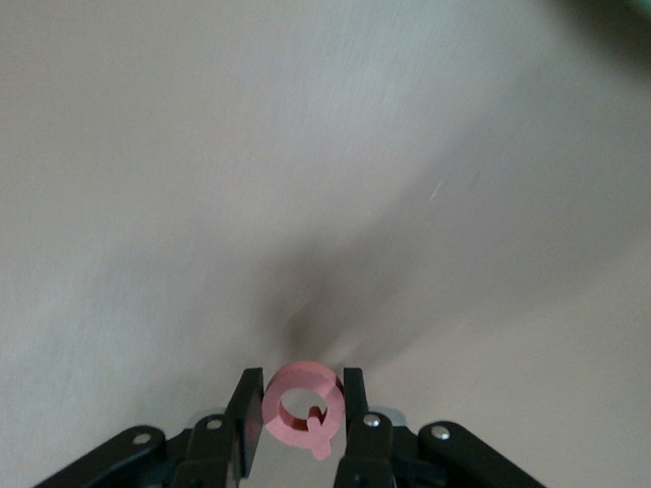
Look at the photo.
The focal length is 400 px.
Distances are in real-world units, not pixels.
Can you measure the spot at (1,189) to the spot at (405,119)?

~17.1 centimetres

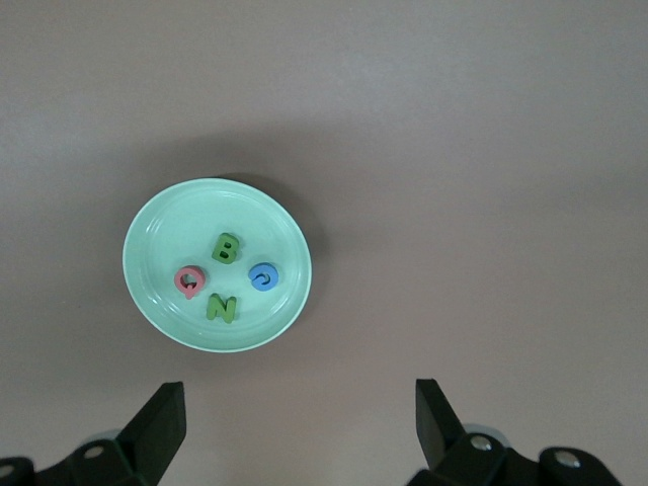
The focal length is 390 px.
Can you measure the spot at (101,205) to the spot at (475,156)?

~39.8 centimetres

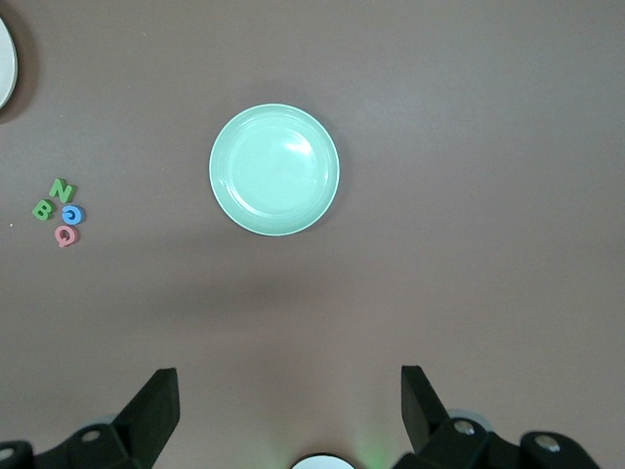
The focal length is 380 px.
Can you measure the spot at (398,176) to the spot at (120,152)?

~44.4 centimetres

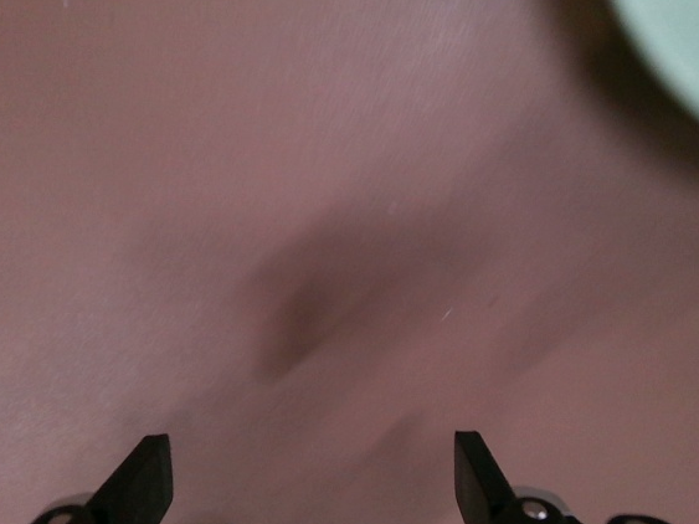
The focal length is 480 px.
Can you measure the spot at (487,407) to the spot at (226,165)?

~13.7 centimetres

